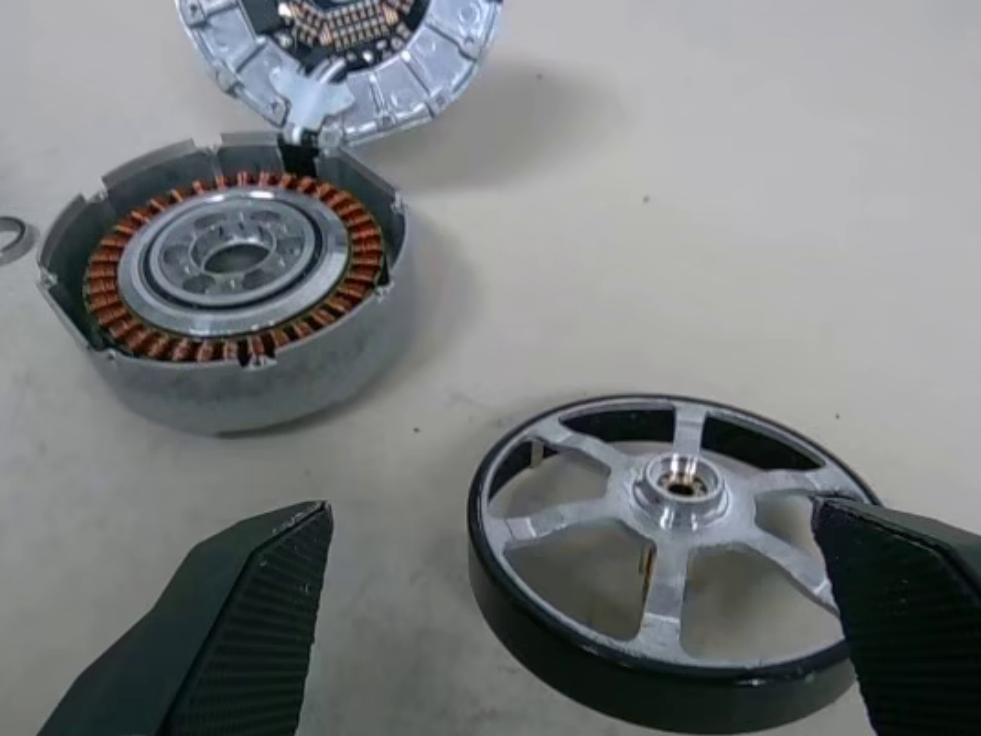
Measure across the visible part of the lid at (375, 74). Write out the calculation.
True span ~ 7.5 cm
Opposite edges: (215, 74), (474, 74)
Span in pixels = 474 - 215 = 259 px
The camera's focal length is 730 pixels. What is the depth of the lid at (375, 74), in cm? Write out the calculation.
Depth = focal length * true span / span in pixels = 730 * 7.5 / 259 = 21.1 cm
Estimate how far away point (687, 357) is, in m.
0.200
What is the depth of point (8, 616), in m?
0.156
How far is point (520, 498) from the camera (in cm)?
17.1
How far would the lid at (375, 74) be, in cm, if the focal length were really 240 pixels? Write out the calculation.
Depth = focal length * true span / span in pixels = 240 * 7.5 / 259 = 6.9 cm
